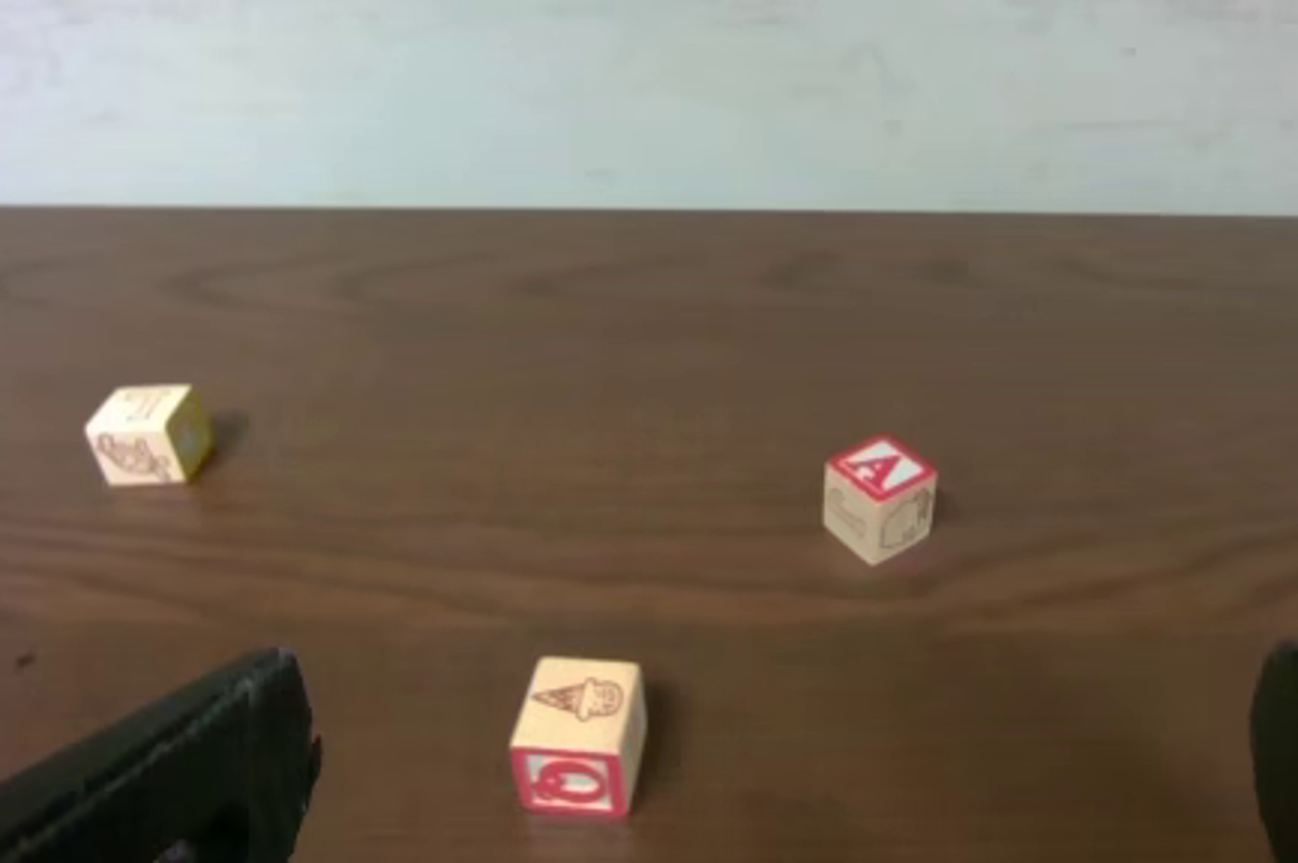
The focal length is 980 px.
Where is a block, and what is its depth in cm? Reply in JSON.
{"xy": [879, 498], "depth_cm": 33.9}
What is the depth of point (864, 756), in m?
0.286
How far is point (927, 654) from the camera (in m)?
0.319
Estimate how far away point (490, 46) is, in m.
0.582
